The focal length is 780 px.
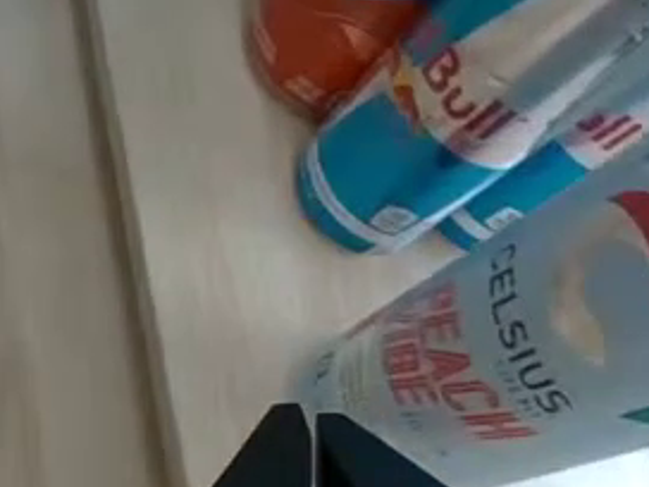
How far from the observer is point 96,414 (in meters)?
0.251

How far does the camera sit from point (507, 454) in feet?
0.566

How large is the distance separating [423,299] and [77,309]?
0.440ft

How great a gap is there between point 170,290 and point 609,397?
0.135 meters

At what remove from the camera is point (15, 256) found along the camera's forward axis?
26.0 cm

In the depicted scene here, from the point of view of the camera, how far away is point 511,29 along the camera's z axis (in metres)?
0.197

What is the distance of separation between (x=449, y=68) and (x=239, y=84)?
99 millimetres

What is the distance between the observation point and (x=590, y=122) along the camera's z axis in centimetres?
24.4

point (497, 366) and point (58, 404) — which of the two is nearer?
point (497, 366)

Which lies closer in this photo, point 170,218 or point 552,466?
point 552,466

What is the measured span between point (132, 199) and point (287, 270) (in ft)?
0.187

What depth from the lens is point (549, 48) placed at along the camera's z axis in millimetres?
199

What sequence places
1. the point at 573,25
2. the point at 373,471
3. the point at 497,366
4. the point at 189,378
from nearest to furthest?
the point at 373,471 → the point at 497,366 → the point at 573,25 → the point at 189,378

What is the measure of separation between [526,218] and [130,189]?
0.130m

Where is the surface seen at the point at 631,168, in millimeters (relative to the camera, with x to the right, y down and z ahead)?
(55, -13, 146)

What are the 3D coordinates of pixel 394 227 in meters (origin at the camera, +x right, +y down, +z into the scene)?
(0.022, -0.005, 0.259)

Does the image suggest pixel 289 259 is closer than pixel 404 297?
No

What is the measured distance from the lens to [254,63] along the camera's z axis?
0.952 feet

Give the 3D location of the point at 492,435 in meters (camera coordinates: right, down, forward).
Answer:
(0.036, 0.042, 0.170)

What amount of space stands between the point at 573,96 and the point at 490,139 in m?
0.024

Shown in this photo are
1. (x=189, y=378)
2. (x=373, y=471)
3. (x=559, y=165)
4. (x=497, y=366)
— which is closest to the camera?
(x=373, y=471)

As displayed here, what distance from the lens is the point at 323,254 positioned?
0.272 metres

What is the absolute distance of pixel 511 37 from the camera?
0.198m
